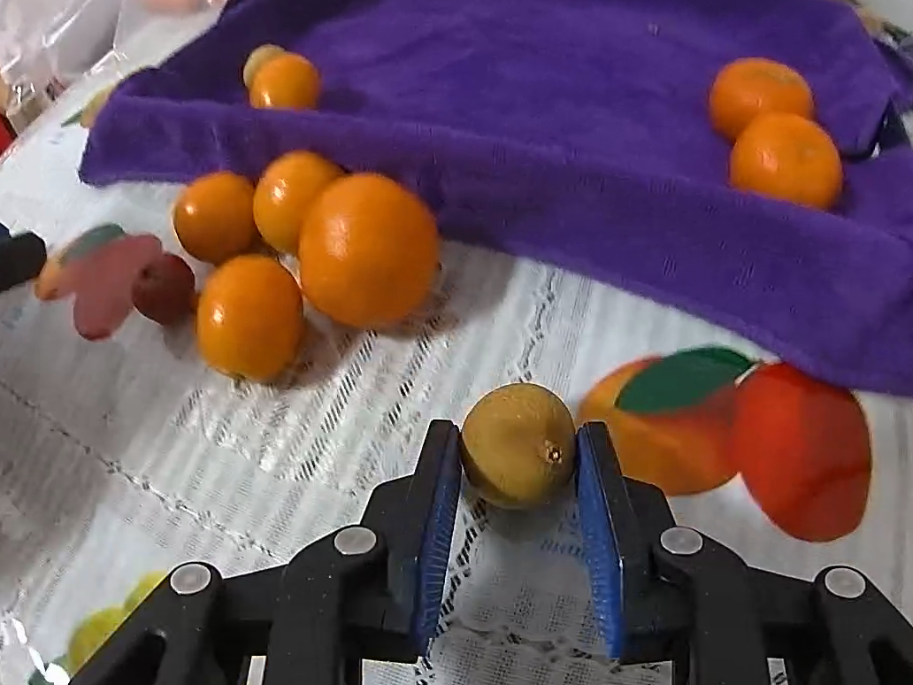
Suppose the camera were aimed squarely at the mandarin at pixel x=366, y=237. Which way, left or right, should it pan to center the yellow-green fruit at pixel x=518, y=433?
Right

Sweeping a sheet leftward across the whole view, which ends up covered first: the yellow-green fruit at pixel x=518, y=433 or the mandarin at pixel x=366, y=237?
The yellow-green fruit

If this image loads line by line from the top down, which of the mandarin at pixel x=366, y=237 or the yellow-green fruit at pixel x=518, y=433 appears on screen first?
The mandarin

